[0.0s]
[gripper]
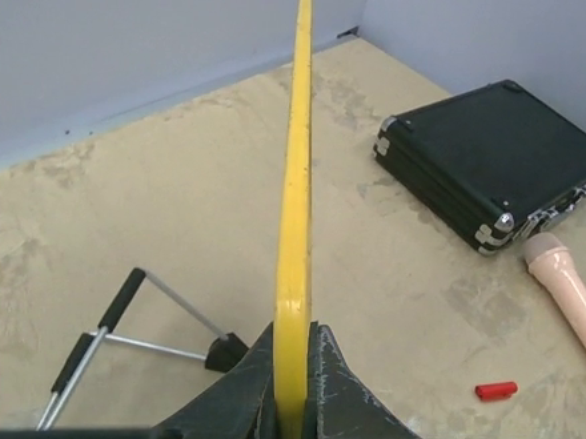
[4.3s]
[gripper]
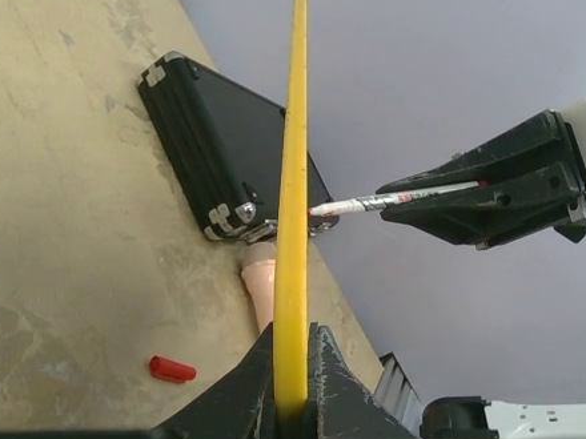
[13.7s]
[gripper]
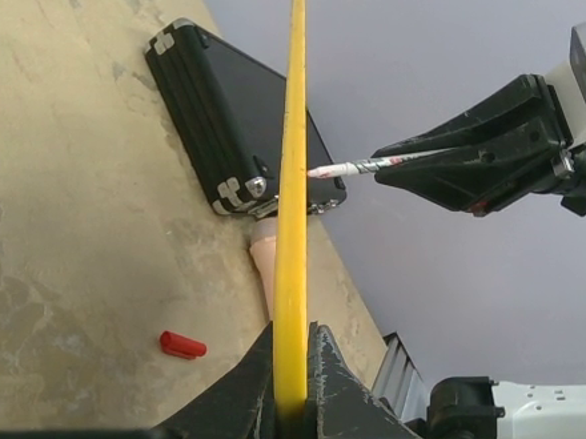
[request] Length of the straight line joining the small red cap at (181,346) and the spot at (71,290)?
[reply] 0.092 m
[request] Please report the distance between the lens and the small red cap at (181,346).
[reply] 0.390 m
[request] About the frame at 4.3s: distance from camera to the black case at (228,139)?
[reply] 0.572 m
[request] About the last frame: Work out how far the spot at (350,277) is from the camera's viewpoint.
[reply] 0.808 m
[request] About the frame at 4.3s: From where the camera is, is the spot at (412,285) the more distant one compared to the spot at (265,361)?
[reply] yes
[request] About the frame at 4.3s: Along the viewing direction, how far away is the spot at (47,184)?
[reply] 0.403 m
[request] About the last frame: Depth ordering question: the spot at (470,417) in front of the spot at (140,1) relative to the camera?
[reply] yes
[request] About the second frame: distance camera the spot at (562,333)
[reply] 0.748 m
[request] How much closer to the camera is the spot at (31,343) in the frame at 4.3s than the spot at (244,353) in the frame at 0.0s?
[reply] 0.097 m
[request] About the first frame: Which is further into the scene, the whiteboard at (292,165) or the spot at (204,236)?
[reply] the spot at (204,236)
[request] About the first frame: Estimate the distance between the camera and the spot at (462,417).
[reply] 0.443 m
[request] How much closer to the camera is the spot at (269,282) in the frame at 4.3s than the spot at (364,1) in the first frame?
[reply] 0.388 m
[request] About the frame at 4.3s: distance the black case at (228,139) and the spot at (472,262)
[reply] 0.434 m
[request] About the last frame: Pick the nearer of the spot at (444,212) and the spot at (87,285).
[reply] the spot at (87,285)
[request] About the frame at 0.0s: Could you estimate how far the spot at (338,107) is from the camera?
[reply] 0.757 m
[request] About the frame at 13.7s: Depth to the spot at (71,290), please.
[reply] 0.339 m
